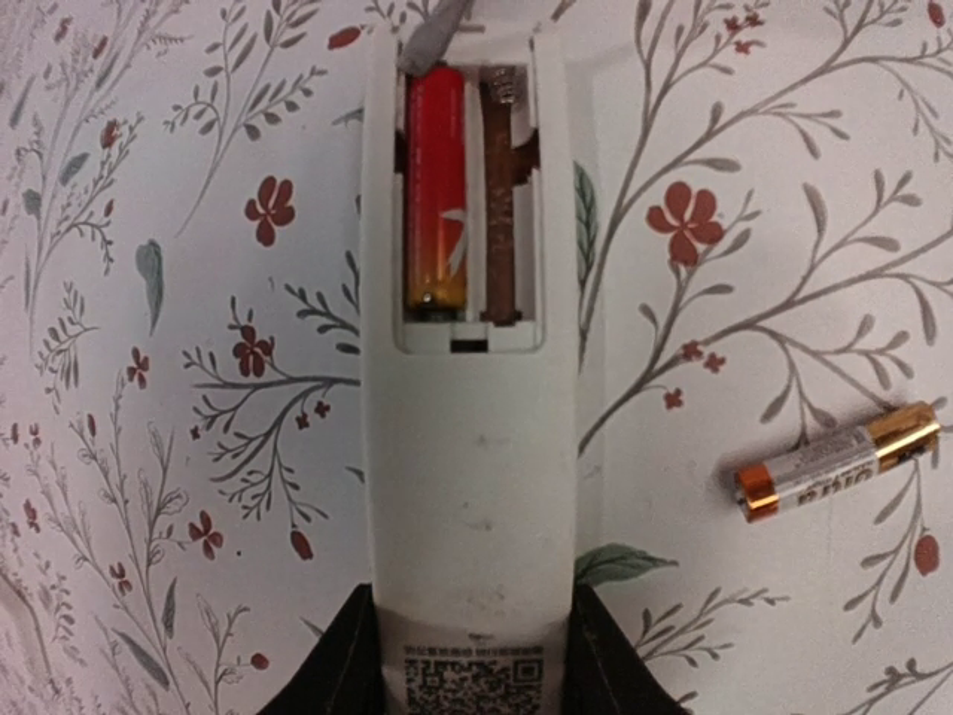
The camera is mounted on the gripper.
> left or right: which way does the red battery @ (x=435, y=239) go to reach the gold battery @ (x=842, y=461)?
right
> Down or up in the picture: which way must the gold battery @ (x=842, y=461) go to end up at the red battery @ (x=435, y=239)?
up
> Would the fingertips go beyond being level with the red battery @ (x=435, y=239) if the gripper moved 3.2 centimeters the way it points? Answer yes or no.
yes
